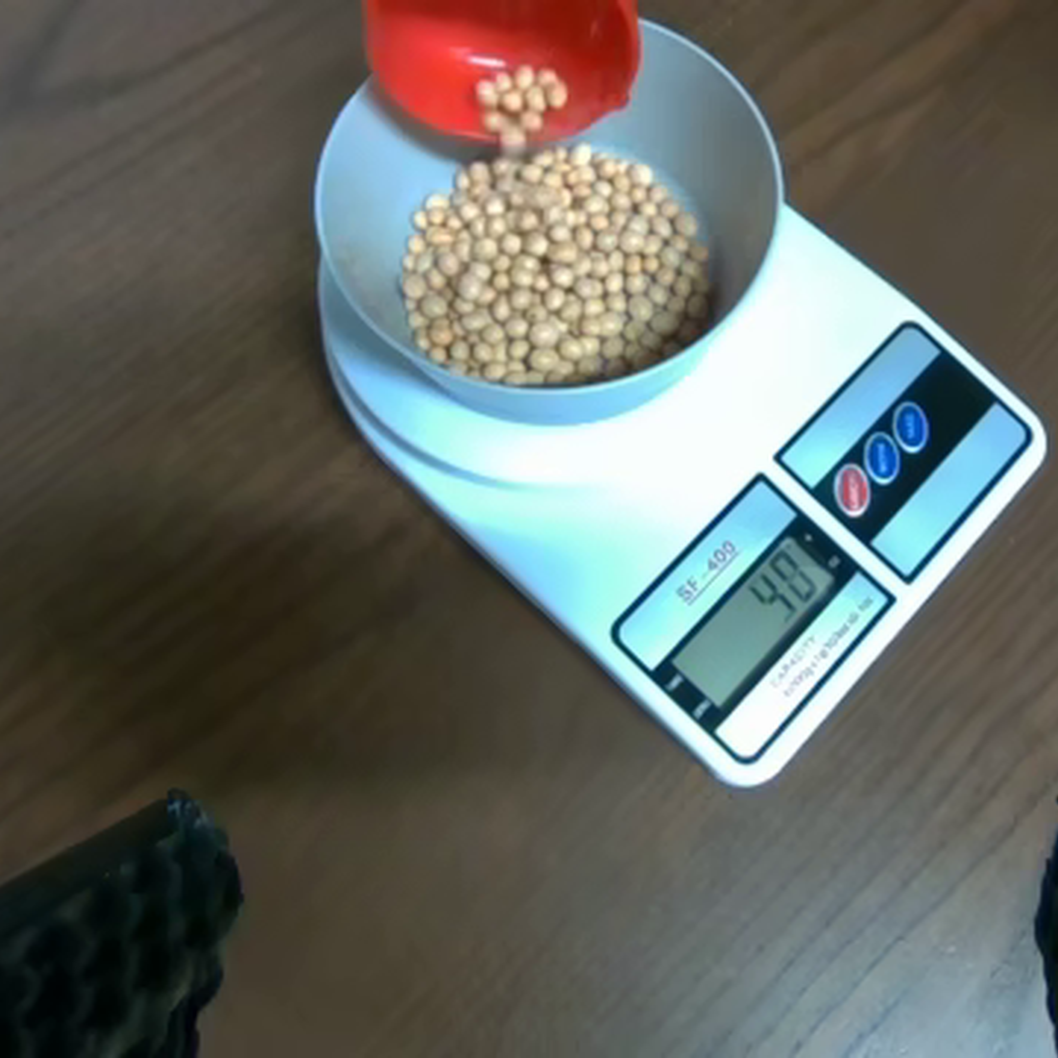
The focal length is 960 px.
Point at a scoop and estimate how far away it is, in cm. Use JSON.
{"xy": [498, 54], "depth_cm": 24.2}
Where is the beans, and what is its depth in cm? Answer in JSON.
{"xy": [559, 263], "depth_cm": 27.4}
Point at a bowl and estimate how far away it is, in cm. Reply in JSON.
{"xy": [745, 180], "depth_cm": 26.3}
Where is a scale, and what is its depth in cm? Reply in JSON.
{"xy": [577, 545], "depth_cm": 27.9}
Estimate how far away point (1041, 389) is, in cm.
32.5
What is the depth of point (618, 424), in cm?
27.7
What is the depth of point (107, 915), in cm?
7.8
